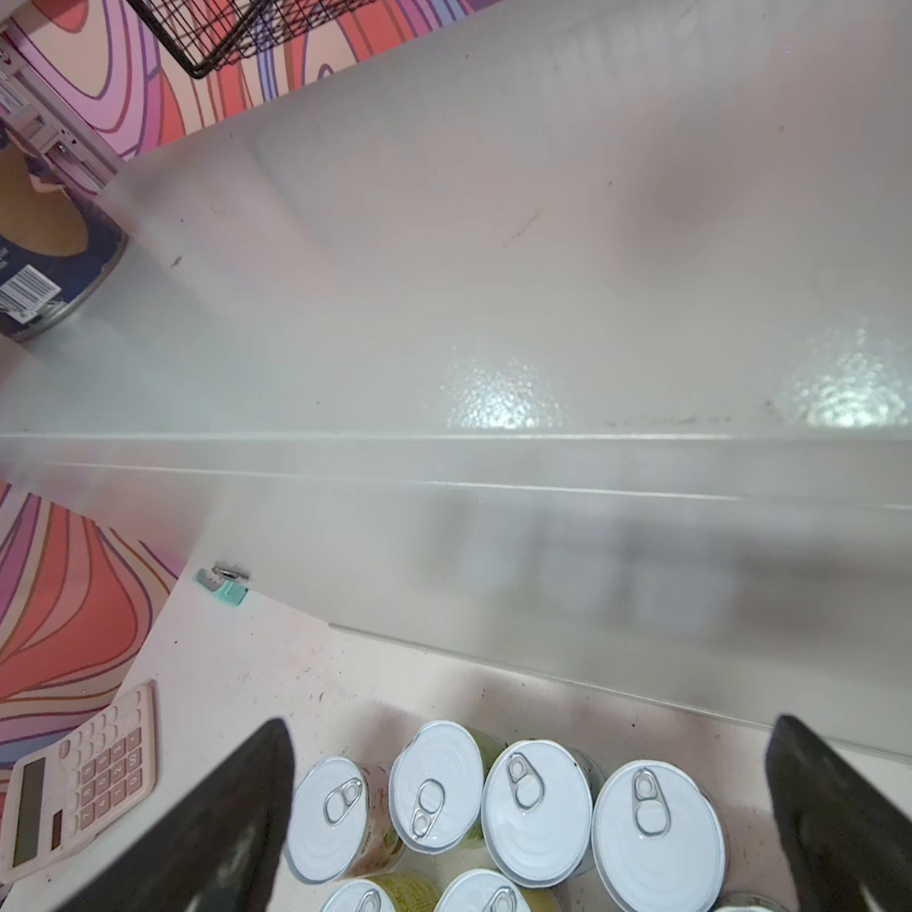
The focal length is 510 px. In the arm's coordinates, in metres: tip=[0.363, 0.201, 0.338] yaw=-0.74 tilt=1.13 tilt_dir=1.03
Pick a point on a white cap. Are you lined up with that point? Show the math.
White cap: pixel (660, 850)
Going straight down, the gripper lands at: (689, 816)
Offset right in the image ≈ -0.019 m
Offset up in the image ≈ -0.015 m
Image right, in the arm's axes = (cos(yaw), sin(yaw)) = (cos(-0.74), sin(-0.74)) = (0.738, -0.674)
Image up, in the arm's axes = (-sin(yaw), cos(yaw)) = (0.674, 0.738)
Move = offset right · image right + offset up · image up = -0.019 · (0.738, -0.674) + (-0.015) · (0.674, 0.738) = (-0.024, 0.002) m
New position = tip + move = (0.363, 0.201) + (-0.024, 0.002) = (0.339, 0.203) m
Distance to move = √((-0.024)² + 0.002²) = 0.024 m
Lined up (within 0.02 m)? 0.024 ≥ 0.02, so no
